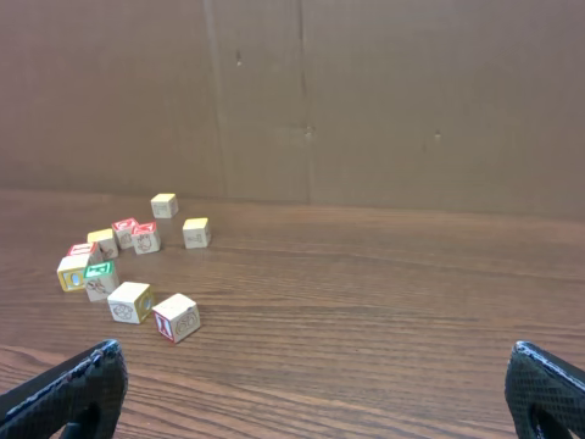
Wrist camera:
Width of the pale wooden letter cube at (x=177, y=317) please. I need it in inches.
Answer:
1.6
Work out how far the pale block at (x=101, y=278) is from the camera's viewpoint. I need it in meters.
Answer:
0.428
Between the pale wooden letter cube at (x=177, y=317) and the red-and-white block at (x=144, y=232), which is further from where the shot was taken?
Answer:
red-and-white block
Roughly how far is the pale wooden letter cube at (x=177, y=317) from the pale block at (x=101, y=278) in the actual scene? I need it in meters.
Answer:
0.127
